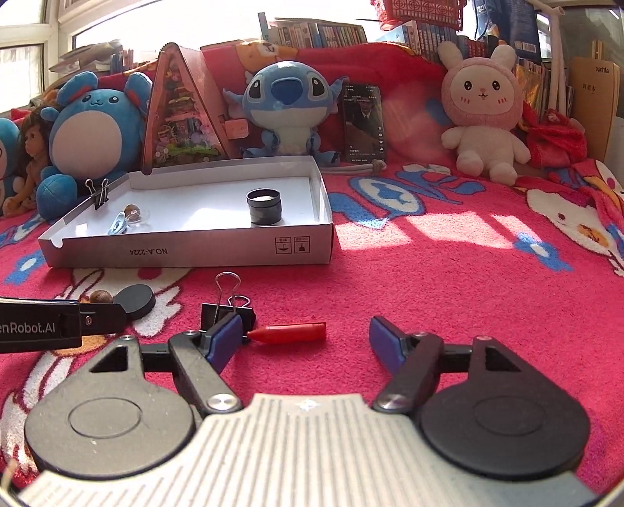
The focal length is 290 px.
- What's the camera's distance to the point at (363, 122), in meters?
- 0.494 metres from the camera.
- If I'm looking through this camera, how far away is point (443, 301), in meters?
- 0.184 metres from the camera.
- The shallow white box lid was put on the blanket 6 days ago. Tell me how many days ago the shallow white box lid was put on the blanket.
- The shallow white box lid was put there 6 days ago.
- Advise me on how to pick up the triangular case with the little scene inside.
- Grip it gently by its outer frame and keep it upright so the small pieces inside don't get knocked loose.
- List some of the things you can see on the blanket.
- Plush toys, a shallow box, a binder clip, a triangular case
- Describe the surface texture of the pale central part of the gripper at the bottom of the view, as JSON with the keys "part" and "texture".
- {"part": "pale central part of the gripper", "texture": "parallel raised ridges"}
